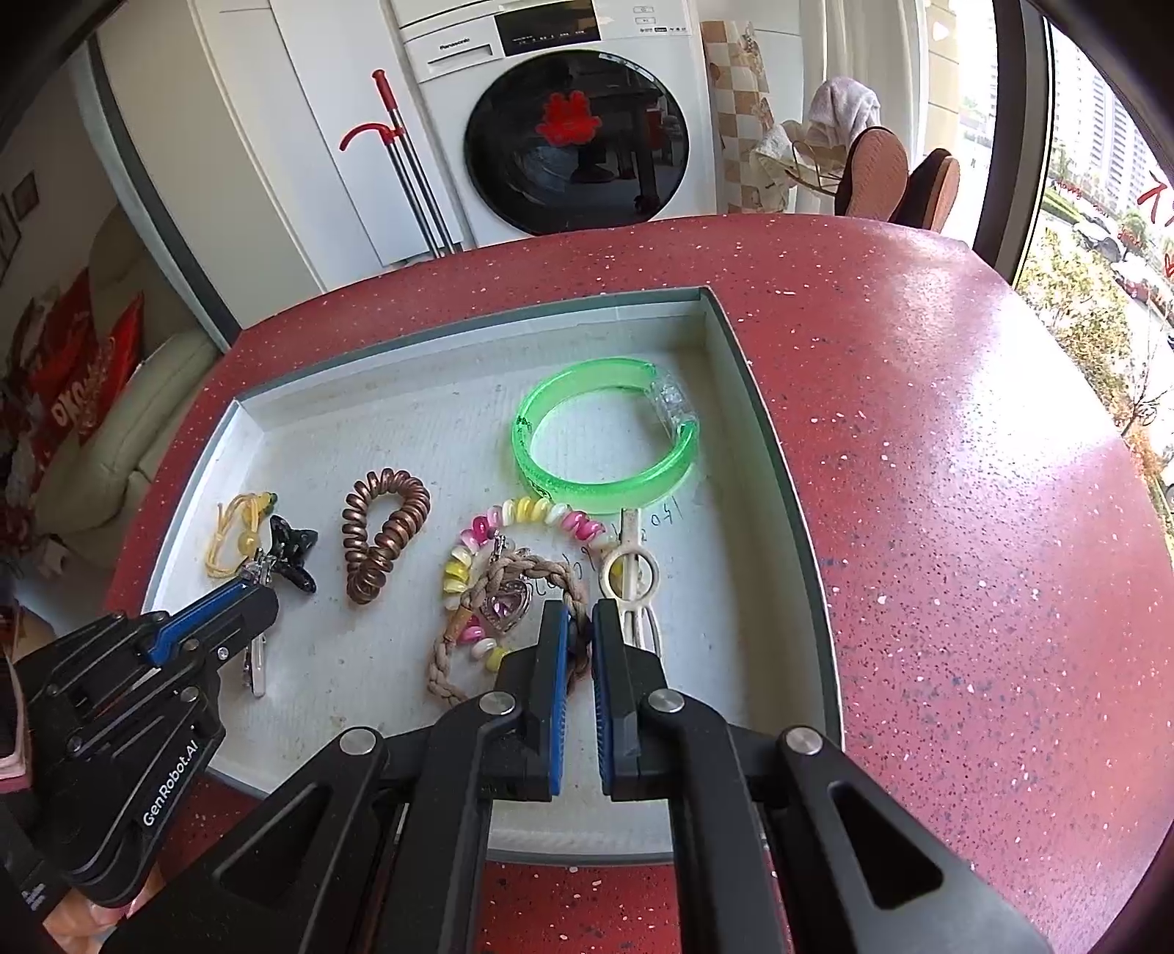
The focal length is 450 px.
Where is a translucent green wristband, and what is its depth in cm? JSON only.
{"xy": [650, 485], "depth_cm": 15.5}
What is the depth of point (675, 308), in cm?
19.4
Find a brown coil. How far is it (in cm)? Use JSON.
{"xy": [368, 561], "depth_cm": 14.8}
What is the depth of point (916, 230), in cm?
26.3
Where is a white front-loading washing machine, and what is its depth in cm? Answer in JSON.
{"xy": [569, 114], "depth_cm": 69.4}
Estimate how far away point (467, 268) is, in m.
0.319
